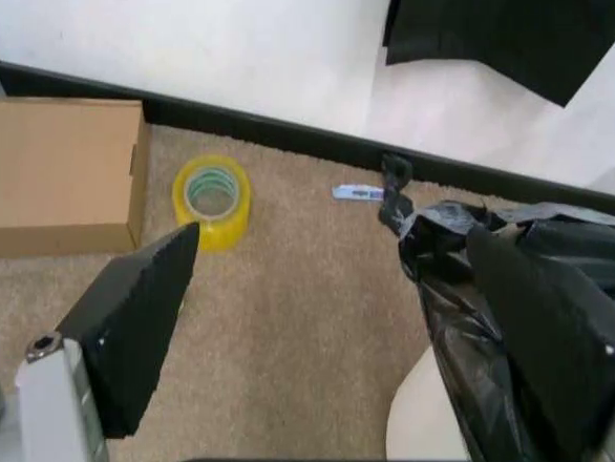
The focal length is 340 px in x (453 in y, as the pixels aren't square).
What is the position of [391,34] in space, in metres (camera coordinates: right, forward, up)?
(0.115, 0.466, 0.201)

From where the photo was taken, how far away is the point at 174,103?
24.20 inches

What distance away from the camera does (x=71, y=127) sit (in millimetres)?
531

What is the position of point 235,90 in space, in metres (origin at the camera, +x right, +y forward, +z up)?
(-0.126, 0.597, 0.184)

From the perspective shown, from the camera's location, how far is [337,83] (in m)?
0.58

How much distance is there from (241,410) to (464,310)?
1.053 ft

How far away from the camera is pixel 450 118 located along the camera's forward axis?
2.004 ft

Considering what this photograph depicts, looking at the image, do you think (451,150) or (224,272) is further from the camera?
(451,150)

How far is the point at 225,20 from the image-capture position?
20.40 inches

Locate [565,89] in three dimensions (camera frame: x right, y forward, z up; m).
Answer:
(0.386, 0.512, 0.158)

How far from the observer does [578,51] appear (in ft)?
1.57

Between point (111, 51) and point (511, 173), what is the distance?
2.490 feet

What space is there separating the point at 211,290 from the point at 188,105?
26.7 centimetres

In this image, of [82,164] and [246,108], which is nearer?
[82,164]

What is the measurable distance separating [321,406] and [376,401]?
82 millimetres

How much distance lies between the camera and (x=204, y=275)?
1.723 feet

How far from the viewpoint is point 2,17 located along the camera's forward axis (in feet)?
1.75

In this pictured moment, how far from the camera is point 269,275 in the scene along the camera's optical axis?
0.55 metres

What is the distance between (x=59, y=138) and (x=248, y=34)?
316mm

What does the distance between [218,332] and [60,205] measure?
0.850ft

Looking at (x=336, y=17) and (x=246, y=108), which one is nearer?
(x=336, y=17)
